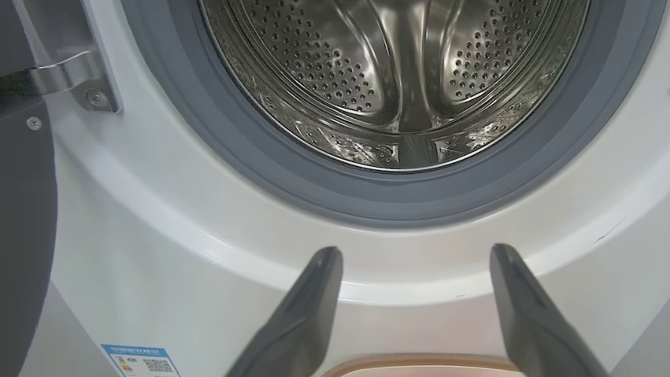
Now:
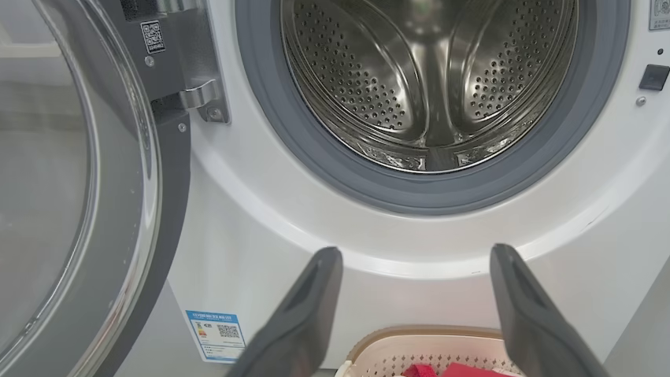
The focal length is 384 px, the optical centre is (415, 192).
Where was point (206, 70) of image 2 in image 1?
[78, 37]
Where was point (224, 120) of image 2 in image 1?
[112, 107]
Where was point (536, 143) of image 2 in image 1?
[539, 139]
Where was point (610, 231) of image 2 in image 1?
[624, 246]
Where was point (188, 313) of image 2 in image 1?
[105, 347]
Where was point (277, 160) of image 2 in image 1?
[194, 161]
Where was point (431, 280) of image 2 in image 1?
[404, 306]
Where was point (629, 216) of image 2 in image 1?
[649, 228]
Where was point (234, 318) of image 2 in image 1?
[162, 352]
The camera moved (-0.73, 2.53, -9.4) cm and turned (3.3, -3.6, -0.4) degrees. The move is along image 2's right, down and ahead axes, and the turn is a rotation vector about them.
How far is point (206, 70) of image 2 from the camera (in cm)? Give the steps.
In image 1: (78, 37)
Lens distortion: too large to triangulate
Depth ≈ 33.4 cm
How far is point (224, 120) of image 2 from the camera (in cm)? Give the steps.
In image 1: (112, 107)
Lens distortion: too large to triangulate
Depth ≈ 36.8 cm
